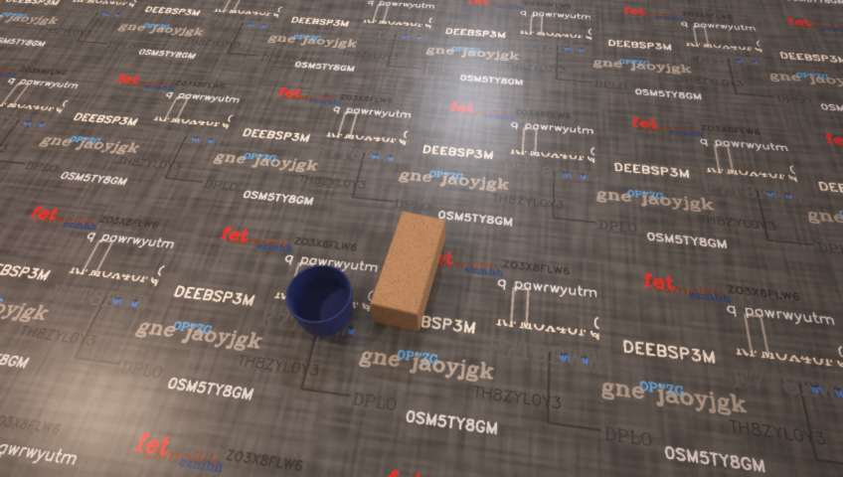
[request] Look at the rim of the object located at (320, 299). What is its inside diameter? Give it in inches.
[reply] 1.6 inches.
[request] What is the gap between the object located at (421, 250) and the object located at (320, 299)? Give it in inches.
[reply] 0.5 inches.
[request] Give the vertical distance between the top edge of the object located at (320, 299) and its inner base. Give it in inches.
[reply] 0.9 inches.
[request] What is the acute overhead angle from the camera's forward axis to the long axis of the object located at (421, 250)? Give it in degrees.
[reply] 17 degrees.
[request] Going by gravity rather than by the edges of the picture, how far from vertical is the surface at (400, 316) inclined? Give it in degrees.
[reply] 0 degrees.
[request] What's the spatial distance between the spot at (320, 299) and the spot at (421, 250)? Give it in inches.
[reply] 3.1 inches.
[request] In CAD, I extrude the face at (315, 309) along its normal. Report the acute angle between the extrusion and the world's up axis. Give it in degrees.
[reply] 0 degrees.
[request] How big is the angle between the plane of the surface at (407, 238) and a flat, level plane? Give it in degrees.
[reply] 0 degrees.
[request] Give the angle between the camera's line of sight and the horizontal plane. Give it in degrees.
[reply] 56 degrees.
